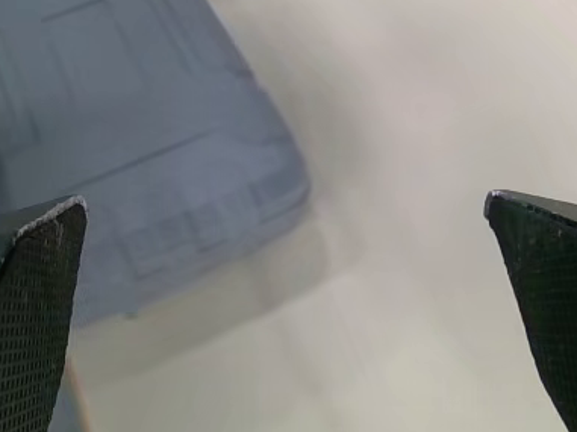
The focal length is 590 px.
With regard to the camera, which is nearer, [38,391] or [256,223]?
[38,391]

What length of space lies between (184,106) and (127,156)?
3.1cm

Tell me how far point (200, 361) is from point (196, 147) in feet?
0.269

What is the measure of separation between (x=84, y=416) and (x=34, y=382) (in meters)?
0.162

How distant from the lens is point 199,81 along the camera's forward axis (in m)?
0.239

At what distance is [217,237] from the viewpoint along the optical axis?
229 mm

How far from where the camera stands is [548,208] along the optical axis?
89 millimetres

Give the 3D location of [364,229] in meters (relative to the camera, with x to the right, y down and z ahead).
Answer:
(0.030, 0.005, 0.246)

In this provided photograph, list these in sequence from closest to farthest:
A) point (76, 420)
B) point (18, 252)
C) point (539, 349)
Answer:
point (18, 252) → point (539, 349) → point (76, 420)

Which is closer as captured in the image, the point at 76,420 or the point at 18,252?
the point at 18,252

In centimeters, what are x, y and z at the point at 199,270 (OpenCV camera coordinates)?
(-3.6, 2.2, 23.5)

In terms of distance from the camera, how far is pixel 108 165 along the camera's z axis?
0.730 ft

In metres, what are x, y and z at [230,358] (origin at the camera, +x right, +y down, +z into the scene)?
(-0.023, 0.054, 0.228)

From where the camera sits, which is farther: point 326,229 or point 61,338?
point 326,229

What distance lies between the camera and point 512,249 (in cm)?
9.9

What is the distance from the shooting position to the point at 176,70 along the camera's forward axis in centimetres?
24.1

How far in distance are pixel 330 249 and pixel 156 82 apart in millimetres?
99

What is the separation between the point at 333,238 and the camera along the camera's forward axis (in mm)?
244

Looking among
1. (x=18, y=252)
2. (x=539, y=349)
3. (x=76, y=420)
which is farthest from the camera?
(x=76, y=420)

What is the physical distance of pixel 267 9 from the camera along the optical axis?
0.984 feet

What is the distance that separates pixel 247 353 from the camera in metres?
0.229

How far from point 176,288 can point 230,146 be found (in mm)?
61

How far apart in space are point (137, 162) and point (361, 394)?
12.0 cm
